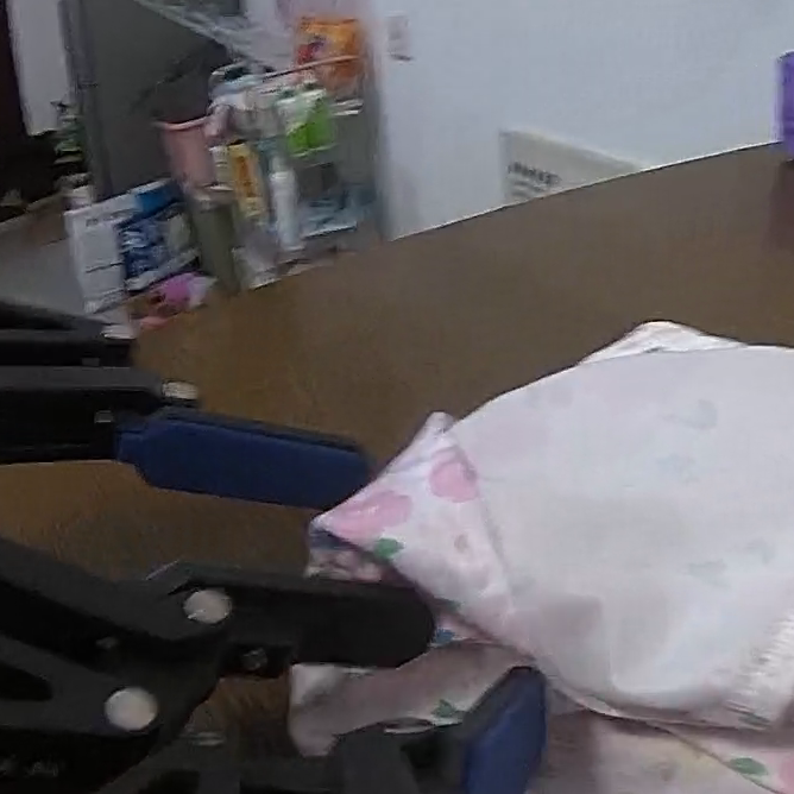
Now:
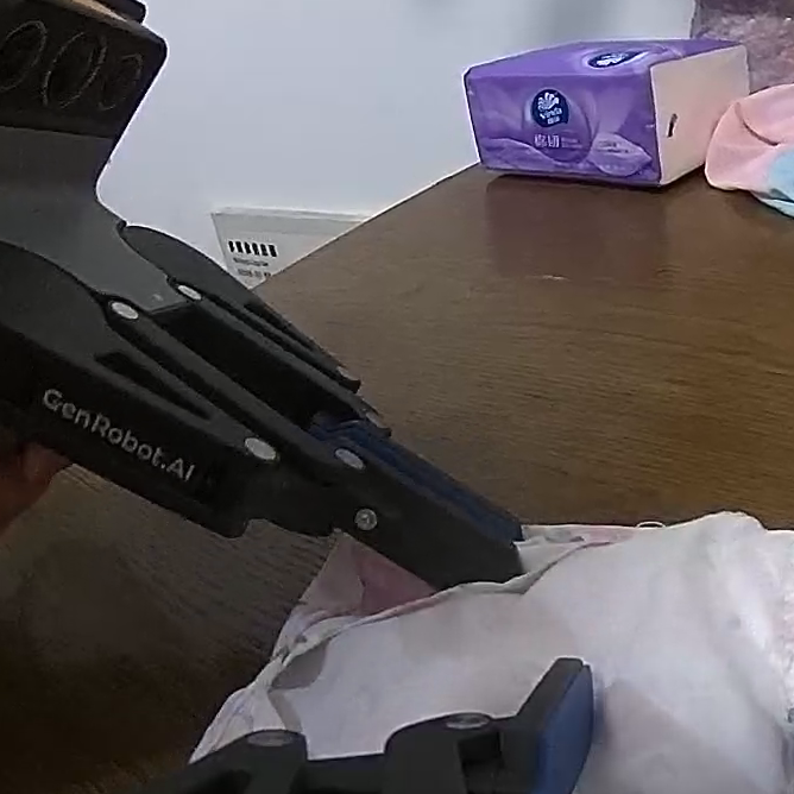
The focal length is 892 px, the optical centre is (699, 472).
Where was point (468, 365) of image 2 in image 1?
[733, 309]
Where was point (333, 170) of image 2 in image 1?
[629, 120]
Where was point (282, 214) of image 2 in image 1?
[570, 147]
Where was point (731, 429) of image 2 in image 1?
out of view
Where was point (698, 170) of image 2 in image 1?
out of view
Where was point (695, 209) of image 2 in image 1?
out of view
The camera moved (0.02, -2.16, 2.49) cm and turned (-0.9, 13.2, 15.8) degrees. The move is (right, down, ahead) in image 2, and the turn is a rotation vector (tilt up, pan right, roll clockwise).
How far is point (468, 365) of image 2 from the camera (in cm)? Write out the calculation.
In image 1: (733, 309)
Lens distortion: small
Without the rotation = (733, 309) rotated by (0.9, -13.2, -15.8) degrees = (478, 316)
Disparity in y = 316 − 365 = -49 px
Pixels from centre = 316 − 472 = -156 px
Depth = (focal length × move down − pixels from centre × move ahead) ÷ disparity = (892 × (-2.16) − (-156) × 2.49) ÷ (-49) = (-1926.72 − (-388.44)) ÷ (-49) = -1538.28 ÷ (-49) = 31.4 cm
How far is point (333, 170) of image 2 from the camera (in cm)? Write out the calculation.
In image 1: (629, 120)
Lens distortion: too large to triangulate
Estimated depth ≈ 95.0 cm
